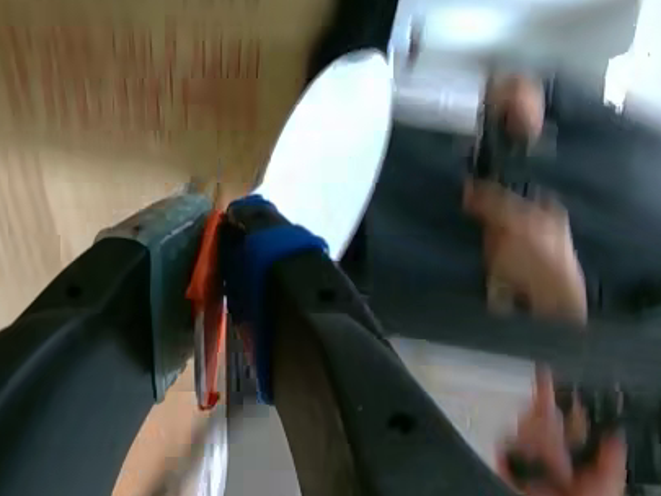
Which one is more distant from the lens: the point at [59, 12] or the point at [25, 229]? The point at [25, 229] is further away.
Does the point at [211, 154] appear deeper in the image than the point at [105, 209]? No.
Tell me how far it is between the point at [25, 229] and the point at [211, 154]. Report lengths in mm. 104 millimetres
